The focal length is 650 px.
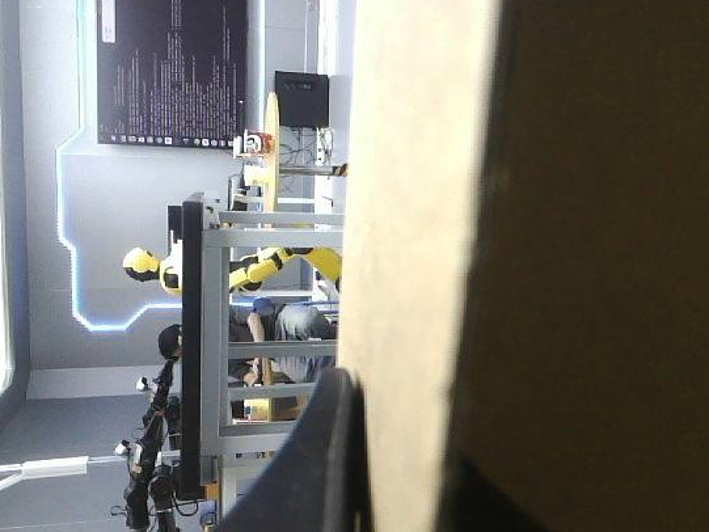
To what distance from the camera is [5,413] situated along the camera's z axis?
4.257m

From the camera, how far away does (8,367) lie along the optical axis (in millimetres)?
4259

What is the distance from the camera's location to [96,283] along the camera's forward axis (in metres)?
4.345

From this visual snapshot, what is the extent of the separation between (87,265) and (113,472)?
1.352 m

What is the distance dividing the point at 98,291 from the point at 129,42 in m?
1.624

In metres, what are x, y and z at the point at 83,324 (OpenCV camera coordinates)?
(-1.811, 0.389, 4.385)

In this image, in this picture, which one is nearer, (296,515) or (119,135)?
(296,515)

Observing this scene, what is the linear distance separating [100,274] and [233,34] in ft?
5.905

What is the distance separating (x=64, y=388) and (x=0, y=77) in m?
2.049

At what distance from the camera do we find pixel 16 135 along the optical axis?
4.085m

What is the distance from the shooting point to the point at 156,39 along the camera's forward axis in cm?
405.9

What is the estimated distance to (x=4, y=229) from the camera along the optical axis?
4064mm

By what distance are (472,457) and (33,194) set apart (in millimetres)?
4638

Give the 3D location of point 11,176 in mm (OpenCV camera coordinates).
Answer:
(-2132, -561, 4068)

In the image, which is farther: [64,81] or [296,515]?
[64,81]

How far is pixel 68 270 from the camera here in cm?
431.8

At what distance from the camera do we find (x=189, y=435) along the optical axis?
119.6 centimetres

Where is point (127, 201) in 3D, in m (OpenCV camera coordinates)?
(-1.482, -0.426, 4.257)

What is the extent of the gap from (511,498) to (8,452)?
463.1 centimetres

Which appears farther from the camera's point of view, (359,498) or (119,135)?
(119,135)

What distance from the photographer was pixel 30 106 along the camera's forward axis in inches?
160.88
